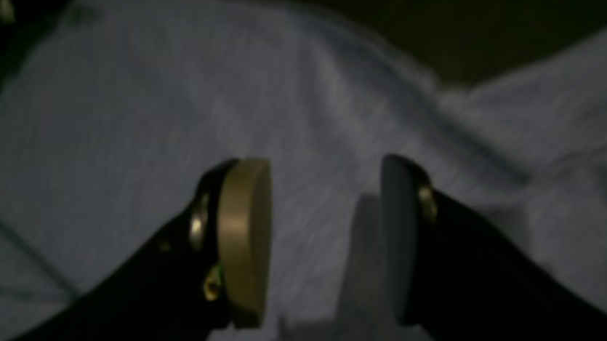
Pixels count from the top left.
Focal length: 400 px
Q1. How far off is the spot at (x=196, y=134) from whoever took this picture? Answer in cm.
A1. Around 29.8 cm.

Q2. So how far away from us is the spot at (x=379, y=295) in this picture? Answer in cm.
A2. 22.0 cm from the camera.

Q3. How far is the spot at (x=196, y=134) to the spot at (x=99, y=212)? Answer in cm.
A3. Around 9.1 cm.

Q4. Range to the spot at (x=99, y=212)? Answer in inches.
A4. I'd estimate 11.6 in.

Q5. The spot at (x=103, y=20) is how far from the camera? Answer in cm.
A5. Depth: 36.6 cm.

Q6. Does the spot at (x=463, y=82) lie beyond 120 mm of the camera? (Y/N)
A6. Y

